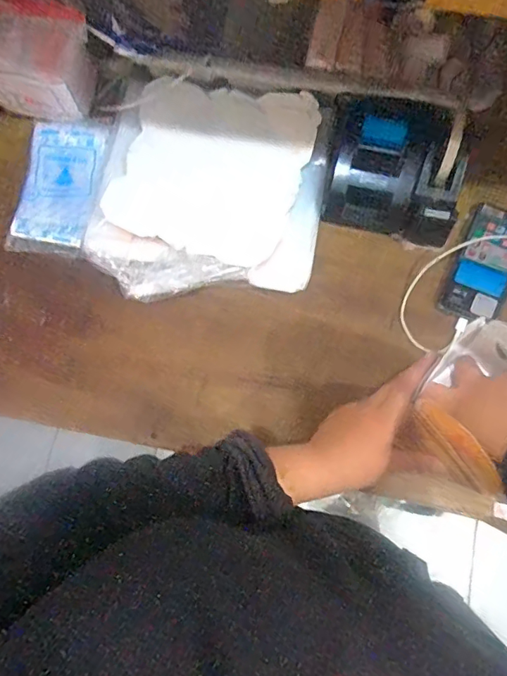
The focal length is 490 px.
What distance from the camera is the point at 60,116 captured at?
684 millimetres

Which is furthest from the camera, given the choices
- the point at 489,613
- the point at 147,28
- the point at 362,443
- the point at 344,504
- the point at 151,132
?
the point at 489,613

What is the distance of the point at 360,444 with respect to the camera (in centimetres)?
45.0

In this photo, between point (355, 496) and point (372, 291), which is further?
point (355, 496)

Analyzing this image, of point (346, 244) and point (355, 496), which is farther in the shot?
point (355, 496)

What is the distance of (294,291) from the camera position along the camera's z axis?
64.8 centimetres

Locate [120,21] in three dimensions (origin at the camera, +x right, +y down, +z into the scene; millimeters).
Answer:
(-159, -377, 584)

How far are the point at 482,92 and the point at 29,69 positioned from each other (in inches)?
22.16

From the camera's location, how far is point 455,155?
0.612m

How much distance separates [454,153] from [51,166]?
1.760 feet

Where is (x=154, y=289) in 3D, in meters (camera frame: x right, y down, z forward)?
(-0.130, -0.063, 0.643)

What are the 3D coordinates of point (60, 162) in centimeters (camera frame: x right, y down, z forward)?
(-27.0, -24.6, 68.6)

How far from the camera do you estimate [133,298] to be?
0.646m

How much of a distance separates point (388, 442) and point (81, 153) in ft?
1.857

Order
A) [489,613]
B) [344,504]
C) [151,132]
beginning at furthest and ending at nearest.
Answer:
[489,613] → [344,504] → [151,132]

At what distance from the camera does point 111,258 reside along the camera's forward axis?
63.4 centimetres

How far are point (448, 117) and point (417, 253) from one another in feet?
0.562

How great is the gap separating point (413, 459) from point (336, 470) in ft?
0.246

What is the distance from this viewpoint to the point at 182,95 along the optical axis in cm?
66.4

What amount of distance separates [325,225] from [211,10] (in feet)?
0.990

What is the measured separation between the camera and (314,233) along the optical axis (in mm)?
660

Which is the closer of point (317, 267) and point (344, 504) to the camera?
point (317, 267)

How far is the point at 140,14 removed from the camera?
58.9cm
